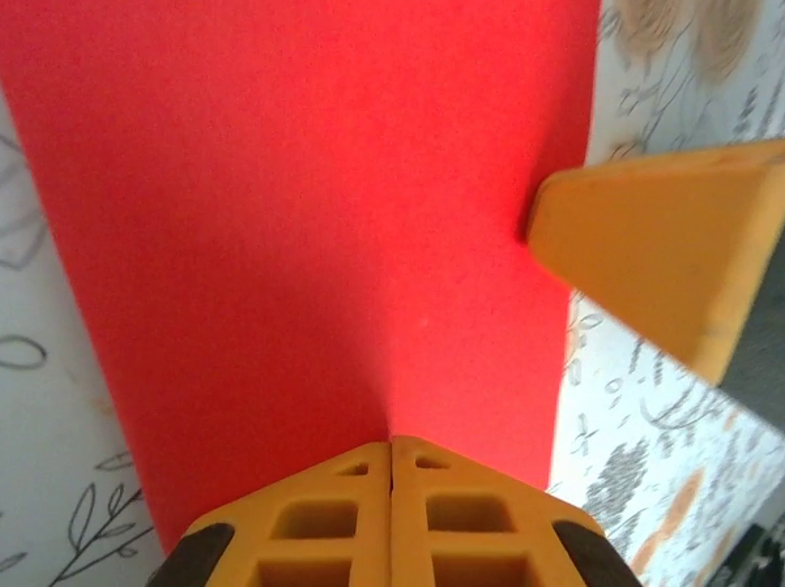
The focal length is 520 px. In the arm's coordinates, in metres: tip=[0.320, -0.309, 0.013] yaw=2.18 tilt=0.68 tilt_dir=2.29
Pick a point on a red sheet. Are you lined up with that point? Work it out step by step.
Red sheet: at (289, 155)
Going straight down, the gripper lands at: (386, 461)
Offset right in the image ≈ -0.015 m
Offset up in the image ≈ 0.057 m
Image right, in the arm's axes = (cos(yaw), sin(yaw)) = (cos(2.18), sin(2.18)) = (-0.572, 0.820)
Image up, in the arm's axes = (-sin(yaw), cos(yaw)) = (-0.820, -0.572)
Move = offset right · image right + offset up · image up = -0.015 · (-0.572, 0.820) + 0.057 · (-0.820, -0.572) = (-0.038, -0.045) m
Target = tip + move = (0.320, -0.309) + (-0.038, -0.045) = (0.282, -0.354) m
Length of the move = √((-0.038)² + (-0.045)²) = 0.059 m
Lined up (within 0.02 m)? 0.059 ≥ 0.02, so no
